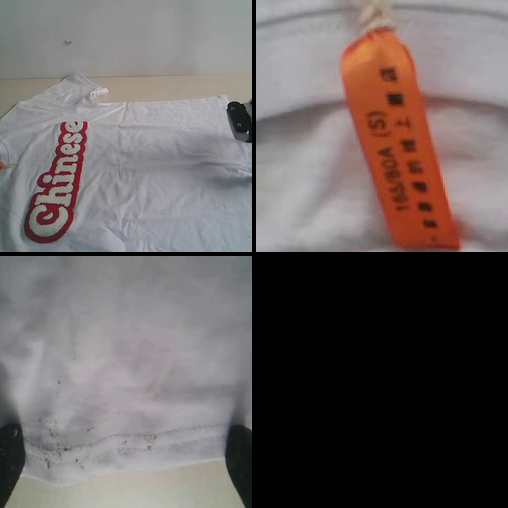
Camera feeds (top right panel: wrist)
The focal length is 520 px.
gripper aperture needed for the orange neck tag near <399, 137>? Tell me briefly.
Probably around 1.2 cm.
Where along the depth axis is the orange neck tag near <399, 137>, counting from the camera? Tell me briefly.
The depth is 9.4 cm.
